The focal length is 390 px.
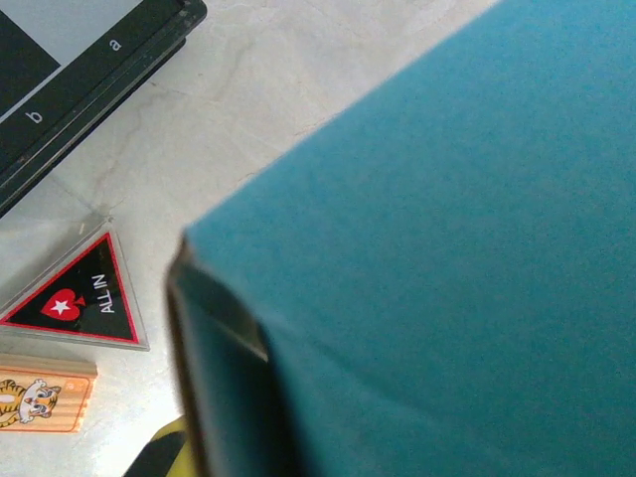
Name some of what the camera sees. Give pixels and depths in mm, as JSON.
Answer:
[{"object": "tiger card", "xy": [40, 402], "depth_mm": 171}]

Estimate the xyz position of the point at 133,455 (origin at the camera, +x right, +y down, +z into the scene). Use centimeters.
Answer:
(-9.7, 11.7, 20.9)

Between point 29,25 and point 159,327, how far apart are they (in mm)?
143

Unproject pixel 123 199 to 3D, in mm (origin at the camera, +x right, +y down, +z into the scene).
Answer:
(-93, -20, 192)

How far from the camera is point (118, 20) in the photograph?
14.7 centimetres

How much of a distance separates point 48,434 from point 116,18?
7.51 inches

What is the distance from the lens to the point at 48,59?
0.137m

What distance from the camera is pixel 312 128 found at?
0.241m

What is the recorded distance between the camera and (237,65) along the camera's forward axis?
0.697 feet

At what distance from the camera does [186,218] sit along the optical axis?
0.208 meters

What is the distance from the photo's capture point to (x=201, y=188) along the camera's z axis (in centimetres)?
21.0

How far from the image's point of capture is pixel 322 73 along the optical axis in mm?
240

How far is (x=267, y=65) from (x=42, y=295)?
16.4 cm

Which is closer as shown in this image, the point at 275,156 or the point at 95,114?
the point at 95,114

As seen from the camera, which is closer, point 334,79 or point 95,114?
point 95,114

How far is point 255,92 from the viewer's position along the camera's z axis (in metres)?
0.220

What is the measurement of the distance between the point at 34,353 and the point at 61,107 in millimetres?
113

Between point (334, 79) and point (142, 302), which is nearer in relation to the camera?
point (142, 302)
